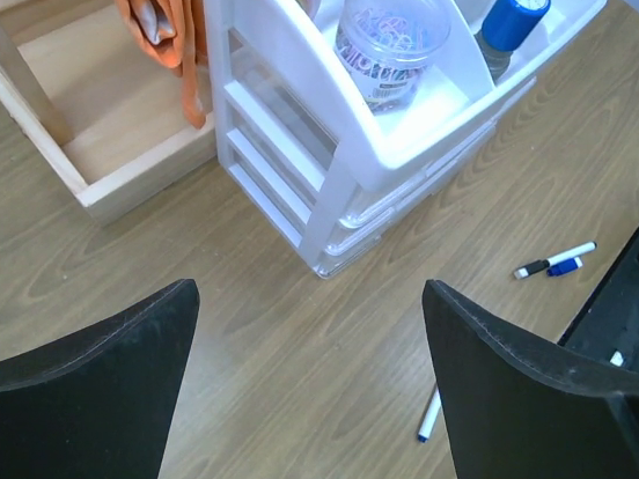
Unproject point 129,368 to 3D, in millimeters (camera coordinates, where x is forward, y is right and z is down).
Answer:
(102, -43, 29)

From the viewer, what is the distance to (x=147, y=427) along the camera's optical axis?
112 mm

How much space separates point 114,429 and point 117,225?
14.86 inches

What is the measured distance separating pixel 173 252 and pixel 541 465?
1.337 ft

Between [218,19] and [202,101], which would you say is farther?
[202,101]

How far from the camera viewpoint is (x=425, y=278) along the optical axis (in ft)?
1.537

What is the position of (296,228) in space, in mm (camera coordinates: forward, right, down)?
(446, -22, -11)

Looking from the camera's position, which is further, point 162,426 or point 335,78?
point 335,78

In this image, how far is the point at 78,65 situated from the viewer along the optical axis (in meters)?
0.479

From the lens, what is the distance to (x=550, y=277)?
0.492 meters

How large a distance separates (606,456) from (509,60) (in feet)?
0.913

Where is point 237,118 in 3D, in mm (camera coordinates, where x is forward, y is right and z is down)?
(379, -68, -101)

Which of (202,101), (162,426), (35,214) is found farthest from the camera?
(35,214)

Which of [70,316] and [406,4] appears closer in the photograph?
[406,4]

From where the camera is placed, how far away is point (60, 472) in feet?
0.254

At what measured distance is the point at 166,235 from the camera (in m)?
0.441

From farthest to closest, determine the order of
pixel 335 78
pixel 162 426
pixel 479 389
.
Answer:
pixel 335 78 > pixel 162 426 > pixel 479 389

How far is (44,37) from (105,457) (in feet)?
1.746

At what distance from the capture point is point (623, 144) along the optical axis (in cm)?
57.2

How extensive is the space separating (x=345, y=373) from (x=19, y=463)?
376mm

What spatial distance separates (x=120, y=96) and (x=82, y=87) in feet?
0.130

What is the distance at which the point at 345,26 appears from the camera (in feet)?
0.785

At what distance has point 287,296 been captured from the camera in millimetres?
441
